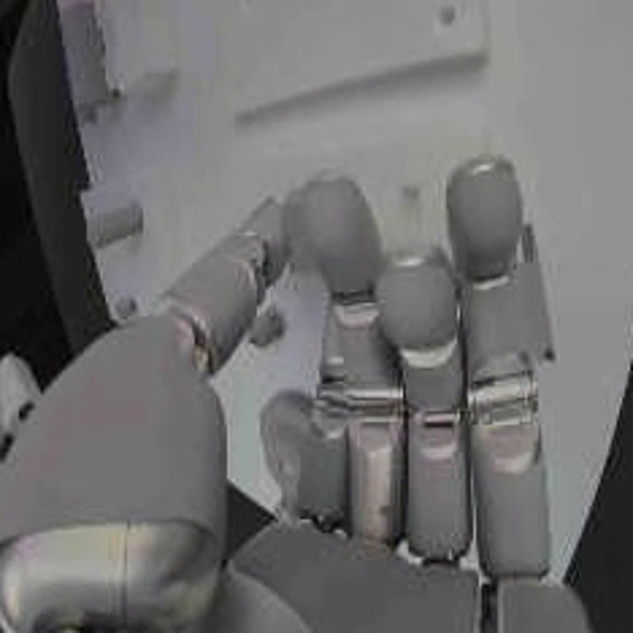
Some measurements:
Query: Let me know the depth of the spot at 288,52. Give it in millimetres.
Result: 131 mm
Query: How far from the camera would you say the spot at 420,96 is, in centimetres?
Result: 11.5 cm
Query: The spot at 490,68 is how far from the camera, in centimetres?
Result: 9.8 cm
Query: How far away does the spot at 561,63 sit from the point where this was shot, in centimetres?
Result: 8.5 cm
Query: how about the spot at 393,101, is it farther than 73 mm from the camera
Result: Yep
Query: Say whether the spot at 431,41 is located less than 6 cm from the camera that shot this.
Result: Nope
